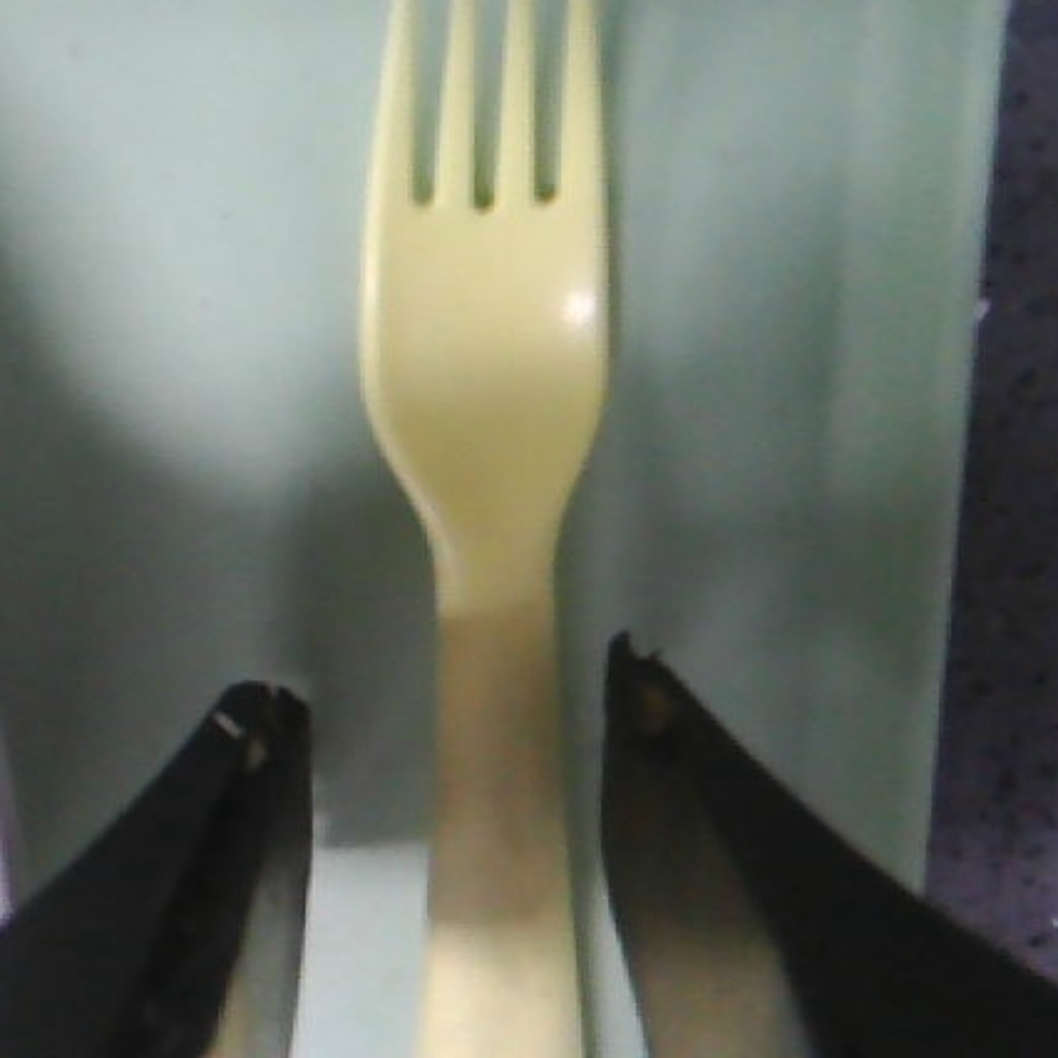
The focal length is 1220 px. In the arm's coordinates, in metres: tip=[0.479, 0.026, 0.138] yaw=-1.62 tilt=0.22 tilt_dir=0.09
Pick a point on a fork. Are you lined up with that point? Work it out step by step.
Fork: pixel (480, 336)
Going straight down, the gripper lands at: (459, 739)
Gap right in the picture ≈ 0.003 m
Gap up in the picture ≈ 0.041 m
Picture right, in the arm's axes = (cos(yaw), sin(yaw)) = (cos(-1.62), sin(-1.62)) = (-0.049, -0.999)
Picture up, in the arm's axes = (-sin(yaw), cos(yaw)) = (0.999, -0.049)
Move = gap right × picture right + gap up × picture up = 0.003 × (-0.049, -0.999) + 0.041 × (0.999, -0.049) = (0.041, -0.005) m
Goal = tip + move = (0.479, 0.026) + (0.041, -0.005) = (0.520, 0.021) m
Distance to move = √(0.041² + (-0.005)²) = 0.041 m
Lined up (within 0.02 m)? 0.041 ≥ 0.02, so no
